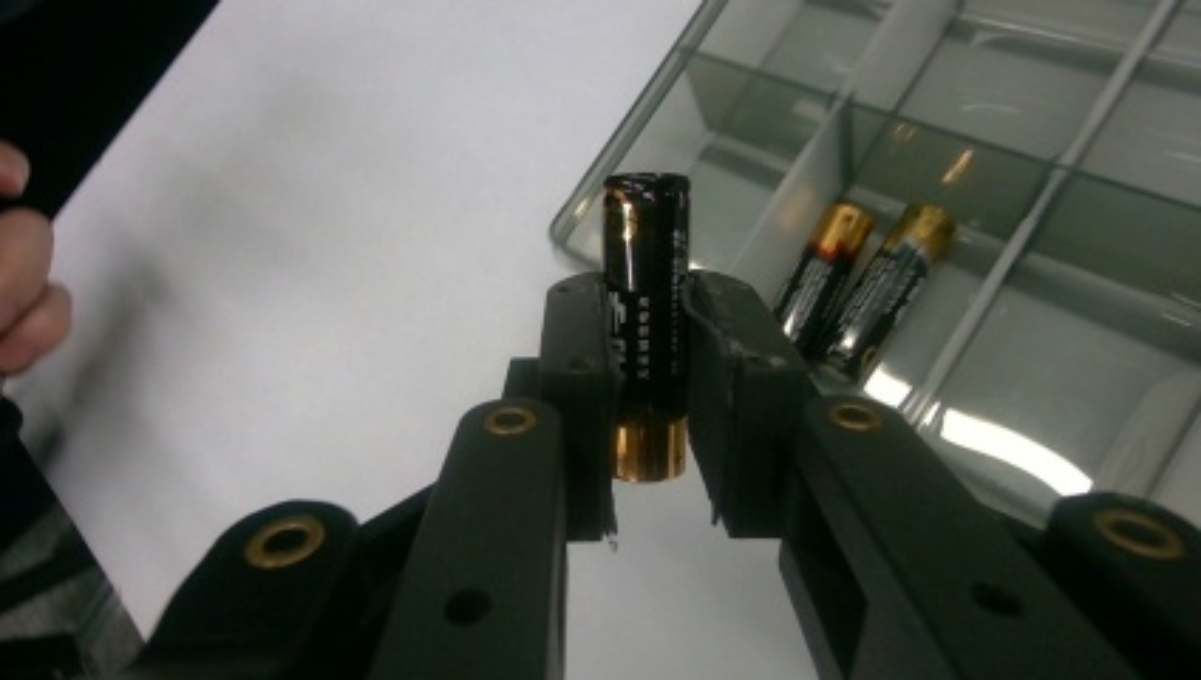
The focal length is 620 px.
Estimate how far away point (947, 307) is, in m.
0.160
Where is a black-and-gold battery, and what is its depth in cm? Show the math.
Location: (811, 293)
Edges: (796, 264), (841, 287)
Apparent size = √((841 - 796)² + (287 - 264)²) = 51 px
Physical size ≈ 1.3 cm
Depth = focal length · physical size / apparent size = 620 · 1.3 / 51 = 15.8 cm
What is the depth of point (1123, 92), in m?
0.160
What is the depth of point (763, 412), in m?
0.078
